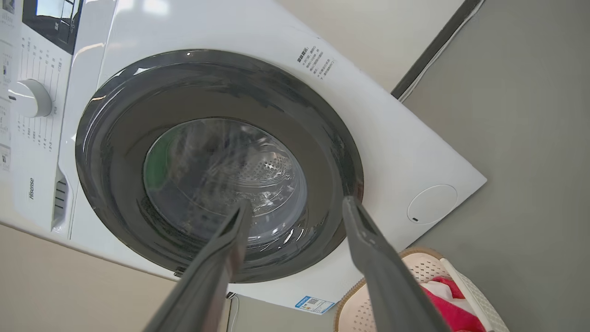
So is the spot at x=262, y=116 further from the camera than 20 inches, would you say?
nope
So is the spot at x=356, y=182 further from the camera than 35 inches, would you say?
nope
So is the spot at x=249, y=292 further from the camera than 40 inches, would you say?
nope
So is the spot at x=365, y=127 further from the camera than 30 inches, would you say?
nope
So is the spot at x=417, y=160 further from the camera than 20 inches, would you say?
nope
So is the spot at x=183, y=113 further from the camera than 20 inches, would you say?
nope
